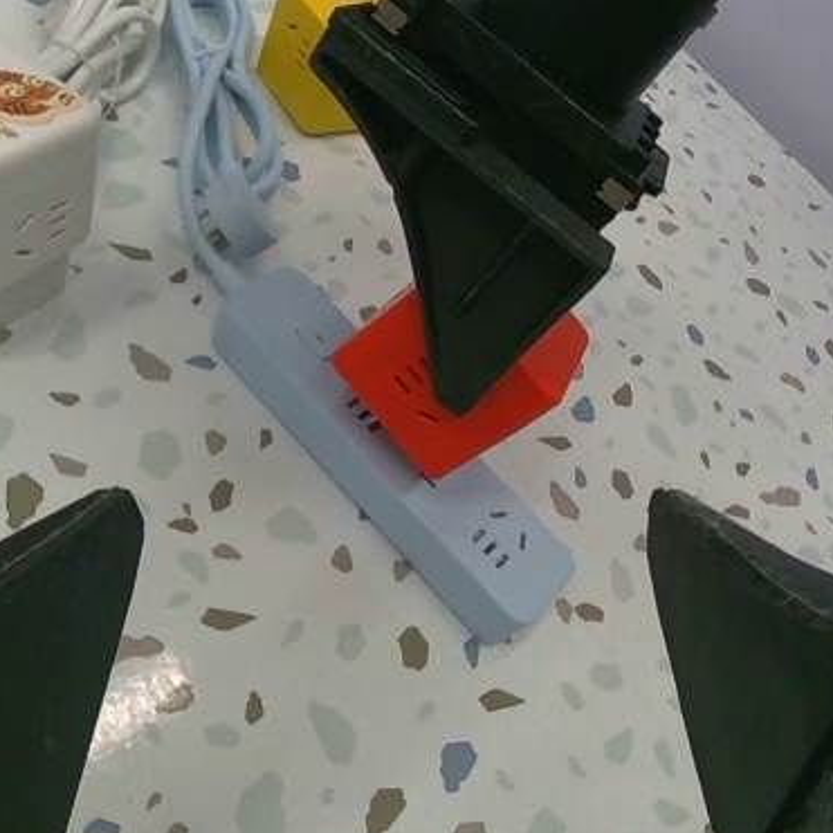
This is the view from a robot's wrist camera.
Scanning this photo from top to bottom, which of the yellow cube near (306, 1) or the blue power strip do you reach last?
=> the blue power strip
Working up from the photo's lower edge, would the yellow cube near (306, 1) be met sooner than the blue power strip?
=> no
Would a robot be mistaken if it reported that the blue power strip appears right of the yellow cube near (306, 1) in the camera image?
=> no
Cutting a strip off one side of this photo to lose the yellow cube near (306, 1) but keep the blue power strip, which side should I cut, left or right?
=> left
